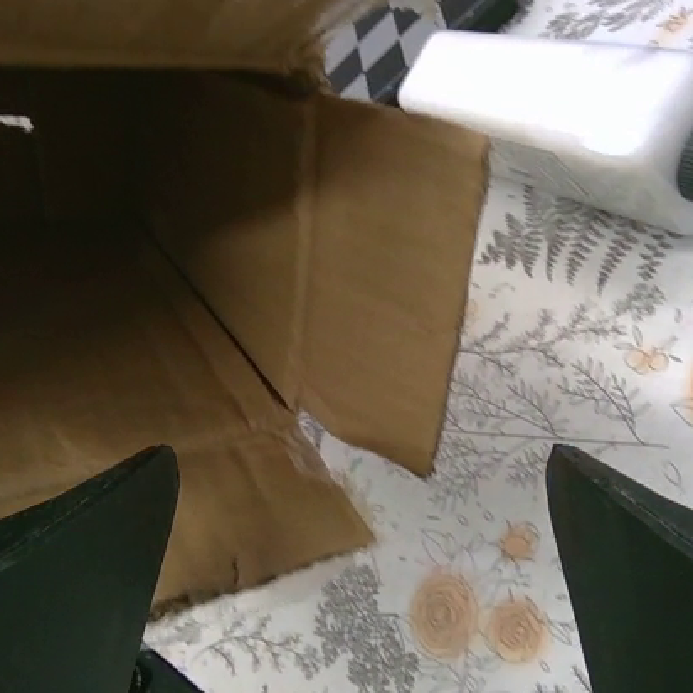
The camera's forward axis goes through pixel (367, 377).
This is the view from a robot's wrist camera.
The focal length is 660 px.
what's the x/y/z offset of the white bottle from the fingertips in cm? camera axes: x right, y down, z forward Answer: [10.0, -11.3, 10.1]
